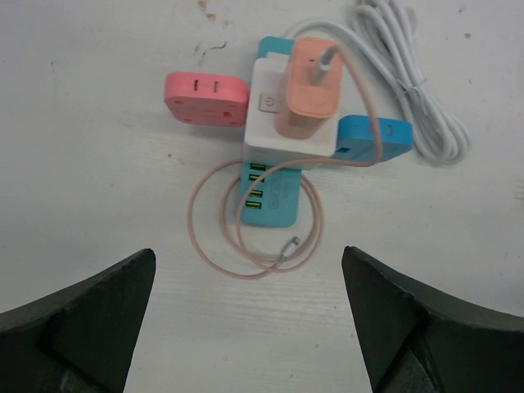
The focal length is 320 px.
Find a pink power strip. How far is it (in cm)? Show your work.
Position in the image: (199, 98)
Endpoints: (165, 96), (247, 102)
Size in the image = sqrt((247 - 165)^2 + (102 - 96)^2) = 82 px
True size ≈ 5.3 cm
Distance = focal length * true size / size in the image = 320 * 5.3 / 82 = 20.7 cm
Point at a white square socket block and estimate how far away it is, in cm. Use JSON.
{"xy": [266, 146], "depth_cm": 19.9}
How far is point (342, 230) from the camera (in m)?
0.30
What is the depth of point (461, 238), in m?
0.32
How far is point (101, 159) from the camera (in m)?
0.27
